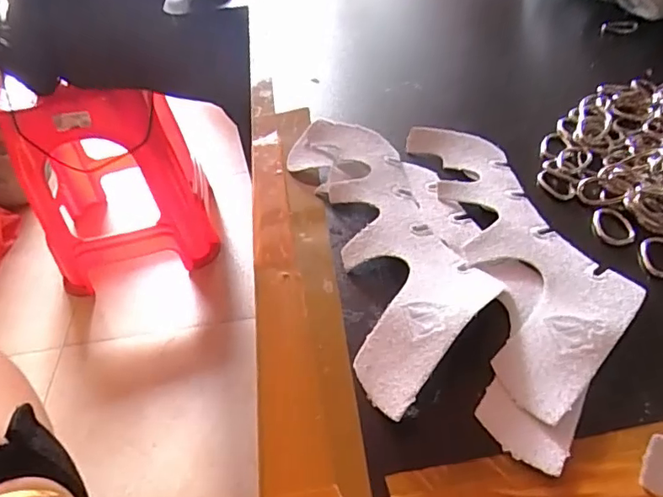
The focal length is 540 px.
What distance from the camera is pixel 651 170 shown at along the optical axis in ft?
1.03

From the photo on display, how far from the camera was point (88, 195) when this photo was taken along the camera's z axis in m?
1.65

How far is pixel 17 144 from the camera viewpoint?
1.13 m

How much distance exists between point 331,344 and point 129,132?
102.7 cm

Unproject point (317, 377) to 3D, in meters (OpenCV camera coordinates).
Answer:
(-0.007, 0.062, 0.255)

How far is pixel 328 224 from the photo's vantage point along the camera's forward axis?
33.1 cm

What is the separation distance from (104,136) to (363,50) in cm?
60.3

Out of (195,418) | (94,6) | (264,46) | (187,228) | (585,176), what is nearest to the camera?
(585,176)

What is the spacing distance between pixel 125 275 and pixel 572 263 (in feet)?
4.10

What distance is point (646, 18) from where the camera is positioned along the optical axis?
47.1cm

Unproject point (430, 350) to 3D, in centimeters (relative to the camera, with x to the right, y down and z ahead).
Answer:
(4.4, 4.5, 23.6)

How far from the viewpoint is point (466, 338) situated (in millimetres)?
242

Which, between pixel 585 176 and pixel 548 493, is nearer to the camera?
pixel 548 493

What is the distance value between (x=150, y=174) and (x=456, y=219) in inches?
41.78

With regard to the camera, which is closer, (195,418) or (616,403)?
(616,403)

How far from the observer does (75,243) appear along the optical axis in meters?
1.28

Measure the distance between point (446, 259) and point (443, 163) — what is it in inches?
3.75

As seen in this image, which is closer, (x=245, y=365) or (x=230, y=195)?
(x=245, y=365)

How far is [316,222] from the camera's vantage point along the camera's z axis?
332 mm

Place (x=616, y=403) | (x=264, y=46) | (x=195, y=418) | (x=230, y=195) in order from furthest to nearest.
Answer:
(x=230, y=195) > (x=195, y=418) > (x=264, y=46) > (x=616, y=403)

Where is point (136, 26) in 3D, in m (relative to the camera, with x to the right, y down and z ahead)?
(-0.342, -0.388, 0.943)

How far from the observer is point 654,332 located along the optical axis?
0.25 m

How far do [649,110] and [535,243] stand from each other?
0.523 ft
